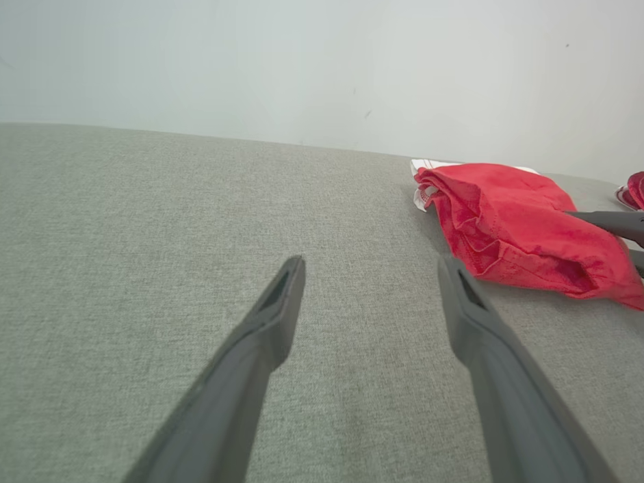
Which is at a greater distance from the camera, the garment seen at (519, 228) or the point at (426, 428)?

the garment seen at (519, 228)

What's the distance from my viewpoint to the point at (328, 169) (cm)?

36.3 centimeters

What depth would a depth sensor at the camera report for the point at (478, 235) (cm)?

22.2 centimeters

